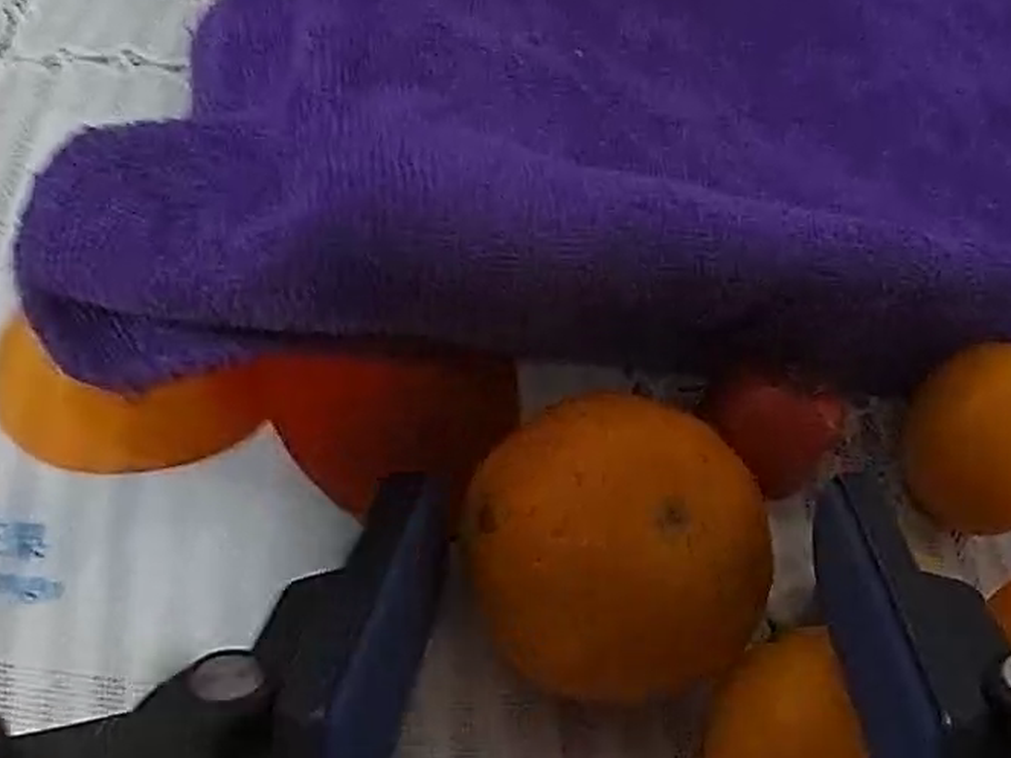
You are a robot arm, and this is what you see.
In this wrist-camera image, is the purple towel at <723, 55> closer to the camera than the small red fruit at <781, 429> or farther from it? farther
is the large orange at <618, 545> farther from the camera than the purple towel at <723, 55> or closer? one word please closer
If the small red fruit at <781, 429> stays put, which way does the large orange at <618, 545> go to reach it, right or left? right
For moving the large orange at <618, 545> to the purple towel at <723, 55>, state the direction in the image: up or down. up
For reaching the small red fruit at <781, 429>, does the purple towel at <723, 55> go up or down in the picture? down
